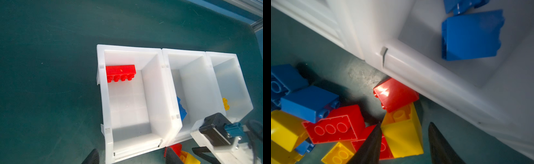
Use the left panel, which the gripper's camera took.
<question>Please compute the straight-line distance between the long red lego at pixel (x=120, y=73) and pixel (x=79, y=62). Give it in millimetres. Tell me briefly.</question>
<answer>About 92 mm apart.</answer>
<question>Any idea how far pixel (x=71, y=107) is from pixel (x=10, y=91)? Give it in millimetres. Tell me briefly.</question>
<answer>Looks like 97 mm.</answer>
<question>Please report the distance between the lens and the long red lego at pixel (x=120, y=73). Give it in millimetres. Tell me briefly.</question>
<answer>Roughly 223 mm from the viewpoint.</answer>
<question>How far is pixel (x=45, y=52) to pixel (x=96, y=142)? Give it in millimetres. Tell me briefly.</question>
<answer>My estimate is 193 mm.</answer>
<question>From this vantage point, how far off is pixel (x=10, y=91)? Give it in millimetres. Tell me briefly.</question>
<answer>185 mm from the camera.</answer>
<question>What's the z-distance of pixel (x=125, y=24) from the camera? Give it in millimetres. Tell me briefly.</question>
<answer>Approximately 297 mm.</answer>
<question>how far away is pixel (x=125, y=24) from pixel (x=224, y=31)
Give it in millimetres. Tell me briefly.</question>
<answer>That's roughly 422 mm.</answer>
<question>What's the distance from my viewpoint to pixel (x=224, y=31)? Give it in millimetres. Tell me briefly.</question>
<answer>The camera is 447 mm from pixel (x=224, y=31).</answer>
